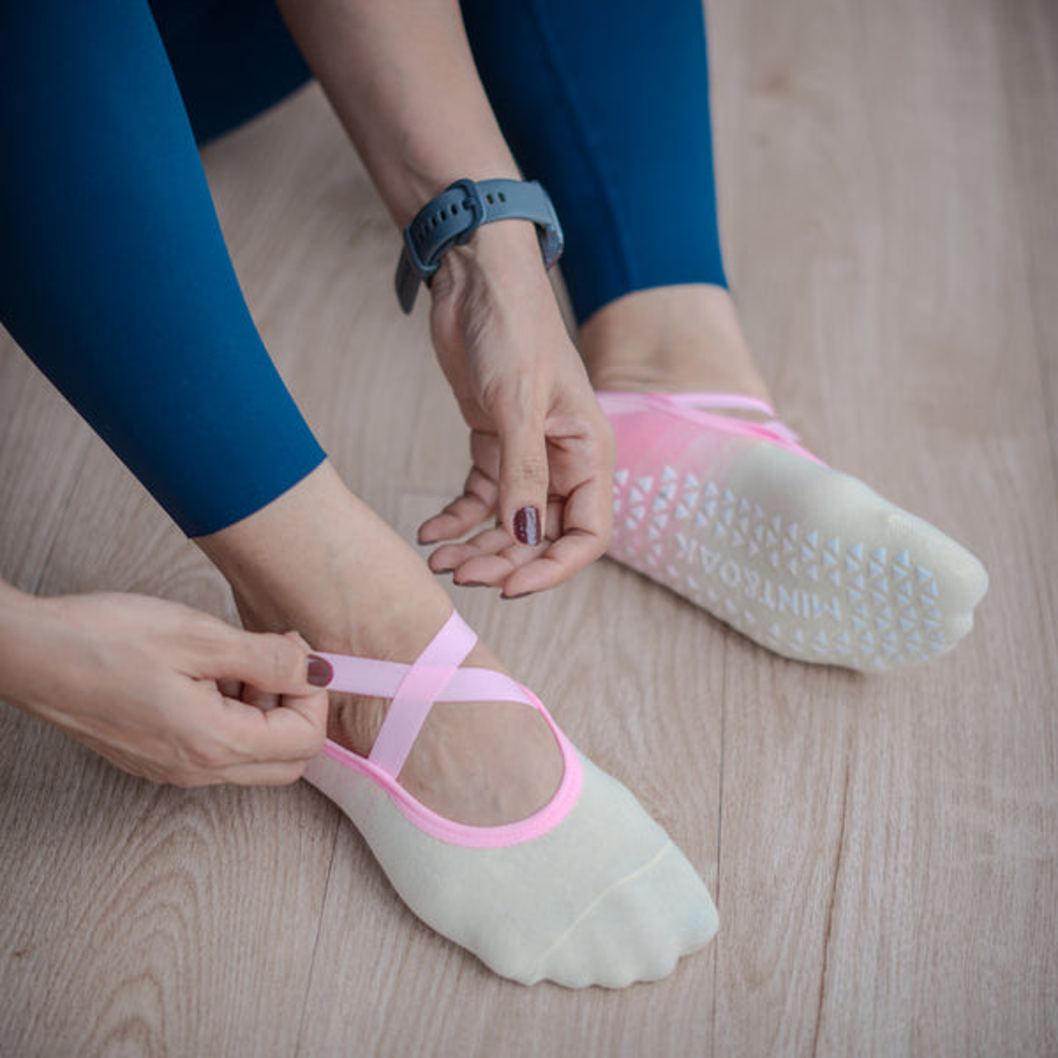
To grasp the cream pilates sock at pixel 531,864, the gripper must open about 9 cm.
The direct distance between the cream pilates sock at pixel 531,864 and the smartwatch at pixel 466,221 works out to 25 cm.
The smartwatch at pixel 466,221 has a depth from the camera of 62 cm.
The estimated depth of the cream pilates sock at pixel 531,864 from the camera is 60 cm.
